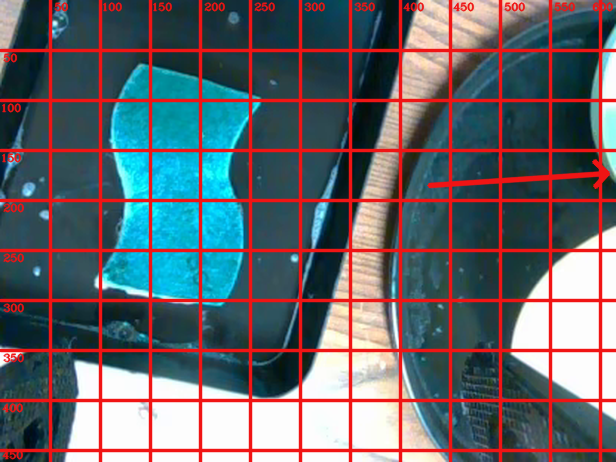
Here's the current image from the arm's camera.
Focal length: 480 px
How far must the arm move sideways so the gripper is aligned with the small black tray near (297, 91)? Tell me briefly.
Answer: 16 millimetres to the right, roughly.
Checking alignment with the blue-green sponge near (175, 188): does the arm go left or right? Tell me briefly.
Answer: Left!
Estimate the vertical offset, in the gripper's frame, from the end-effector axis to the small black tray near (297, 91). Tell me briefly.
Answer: Estimate: 2 millimetres up.
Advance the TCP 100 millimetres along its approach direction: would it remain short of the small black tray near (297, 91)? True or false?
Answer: true
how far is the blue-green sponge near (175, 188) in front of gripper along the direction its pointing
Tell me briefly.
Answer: 172 millimetres more.
